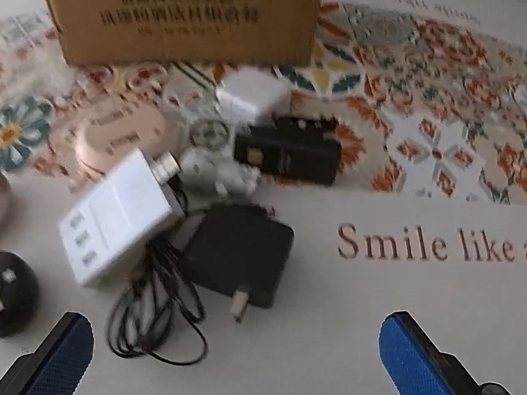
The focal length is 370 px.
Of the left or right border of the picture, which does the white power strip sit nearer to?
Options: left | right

left

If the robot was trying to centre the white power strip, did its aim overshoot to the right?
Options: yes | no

yes

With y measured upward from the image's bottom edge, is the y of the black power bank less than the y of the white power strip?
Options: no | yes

no

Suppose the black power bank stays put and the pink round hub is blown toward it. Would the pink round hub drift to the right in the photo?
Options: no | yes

yes

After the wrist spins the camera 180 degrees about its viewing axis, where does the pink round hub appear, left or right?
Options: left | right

right

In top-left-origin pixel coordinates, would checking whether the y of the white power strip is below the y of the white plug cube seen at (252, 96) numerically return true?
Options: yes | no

no

